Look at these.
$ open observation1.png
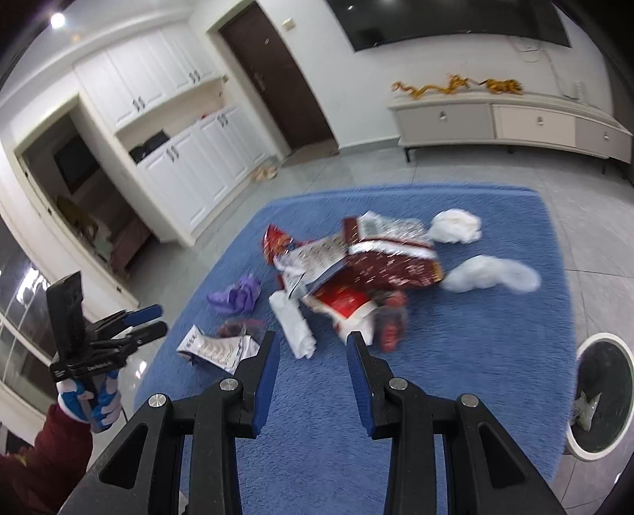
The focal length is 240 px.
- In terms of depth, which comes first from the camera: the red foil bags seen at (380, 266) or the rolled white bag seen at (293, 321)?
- It looks like the red foil bags is nearer.
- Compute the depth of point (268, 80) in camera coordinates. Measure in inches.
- Roughly 79.7 inches.
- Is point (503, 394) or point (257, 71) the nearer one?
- Point (503, 394), by the look of it.
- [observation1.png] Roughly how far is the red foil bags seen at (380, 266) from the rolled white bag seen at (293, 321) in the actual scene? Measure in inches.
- Roughly 4.5 inches in a straight line.
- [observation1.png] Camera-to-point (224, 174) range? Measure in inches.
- Maybe 88.8 inches.
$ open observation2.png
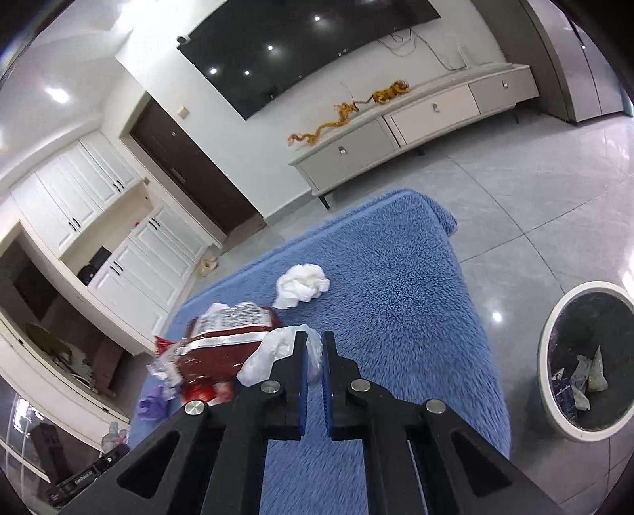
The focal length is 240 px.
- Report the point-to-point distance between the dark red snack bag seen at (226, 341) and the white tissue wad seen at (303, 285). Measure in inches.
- ~3.9 inches
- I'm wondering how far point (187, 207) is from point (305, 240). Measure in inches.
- Estimated: 108.0 inches.
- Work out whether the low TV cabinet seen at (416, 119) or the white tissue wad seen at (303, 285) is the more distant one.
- The farther one is the low TV cabinet.
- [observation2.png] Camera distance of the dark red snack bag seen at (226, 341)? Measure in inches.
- Estimated at 8.6 inches.
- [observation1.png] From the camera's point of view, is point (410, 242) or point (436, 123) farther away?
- Point (436, 123) is further away.
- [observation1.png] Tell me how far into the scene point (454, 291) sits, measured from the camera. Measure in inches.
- Its depth is about 8.9 inches.
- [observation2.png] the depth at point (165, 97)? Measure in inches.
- Maybe 50.1 inches.
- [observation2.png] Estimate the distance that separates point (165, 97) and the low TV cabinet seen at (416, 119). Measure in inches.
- That's roughly 73.3 inches.
